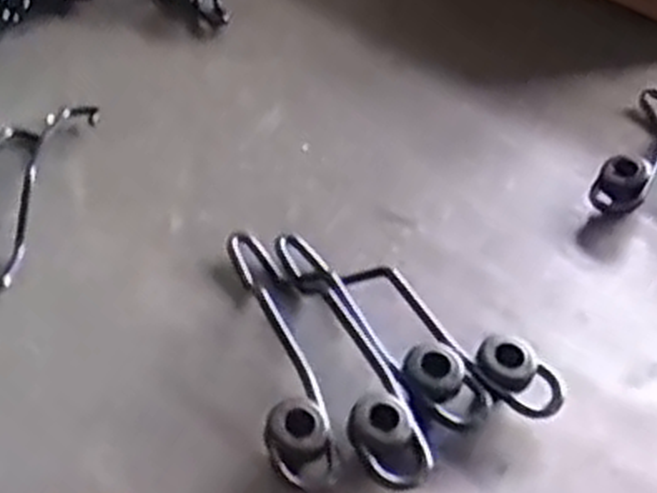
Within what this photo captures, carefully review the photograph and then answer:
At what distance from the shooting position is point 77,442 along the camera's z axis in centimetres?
50.0

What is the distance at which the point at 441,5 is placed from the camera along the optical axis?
1074 mm

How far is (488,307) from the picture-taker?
60.1 centimetres

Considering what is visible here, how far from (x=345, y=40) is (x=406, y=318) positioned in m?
0.33

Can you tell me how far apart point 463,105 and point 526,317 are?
230 mm

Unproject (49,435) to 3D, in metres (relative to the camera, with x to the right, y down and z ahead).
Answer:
(-0.149, 0.101, 0.501)

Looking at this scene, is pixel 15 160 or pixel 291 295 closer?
pixel 291 295

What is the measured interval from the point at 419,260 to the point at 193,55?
0.30 meters

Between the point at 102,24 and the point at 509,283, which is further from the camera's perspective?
the point at 102,24

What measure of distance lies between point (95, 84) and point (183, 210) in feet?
0.54

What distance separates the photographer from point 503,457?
512 mm

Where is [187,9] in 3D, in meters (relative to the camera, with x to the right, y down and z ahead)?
(-0.124, -0.208, 0.849)

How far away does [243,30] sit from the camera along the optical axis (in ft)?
2.69

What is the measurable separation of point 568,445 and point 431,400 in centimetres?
7.5

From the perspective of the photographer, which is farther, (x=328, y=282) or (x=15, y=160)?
(x=15, y=160)

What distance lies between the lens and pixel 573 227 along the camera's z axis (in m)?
0.67

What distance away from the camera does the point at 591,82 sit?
813mm

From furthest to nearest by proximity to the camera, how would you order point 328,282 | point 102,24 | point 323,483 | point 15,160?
1. point 102,24
2. point 15,160
3. point 328,282
4. point 323,483

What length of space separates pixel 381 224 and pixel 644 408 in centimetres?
20.4

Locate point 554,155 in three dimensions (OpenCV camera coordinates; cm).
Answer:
(16.8, -6.7, 73.9)

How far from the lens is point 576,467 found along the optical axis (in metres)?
0.50

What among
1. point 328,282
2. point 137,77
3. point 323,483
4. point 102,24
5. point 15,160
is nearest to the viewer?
point 323,483

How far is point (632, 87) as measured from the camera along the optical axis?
79.1cm
